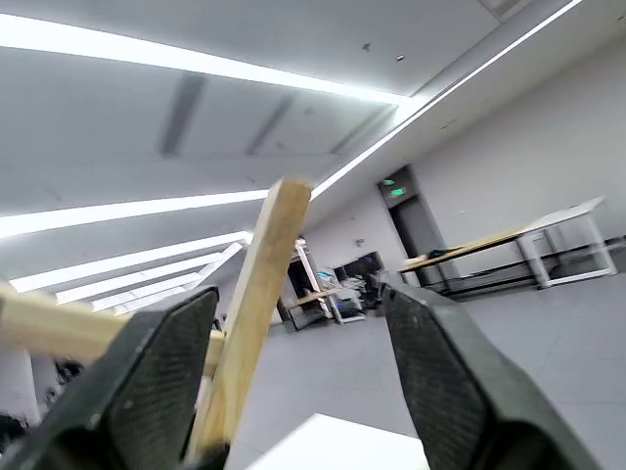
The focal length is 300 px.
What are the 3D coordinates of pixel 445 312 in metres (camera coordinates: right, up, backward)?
(0.031, -0.013, -0.069)

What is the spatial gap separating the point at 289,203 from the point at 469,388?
107mm

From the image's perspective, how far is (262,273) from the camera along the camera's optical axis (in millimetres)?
138

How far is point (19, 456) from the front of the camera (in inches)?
1.76

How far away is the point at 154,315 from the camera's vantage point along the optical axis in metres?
0.07

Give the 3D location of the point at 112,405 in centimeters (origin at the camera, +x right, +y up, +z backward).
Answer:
(-3.4, -2.6, -5.2)

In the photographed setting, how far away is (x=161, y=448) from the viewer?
0.07 m

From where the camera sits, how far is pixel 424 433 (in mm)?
73

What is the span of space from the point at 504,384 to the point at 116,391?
0.233ft

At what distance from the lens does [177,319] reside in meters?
0.07

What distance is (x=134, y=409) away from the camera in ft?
0.19

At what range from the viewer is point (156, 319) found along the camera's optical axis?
0.224 ft

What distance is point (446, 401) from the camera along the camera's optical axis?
0.204ft

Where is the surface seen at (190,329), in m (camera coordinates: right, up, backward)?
(-0.032, -0.019, -0.080)
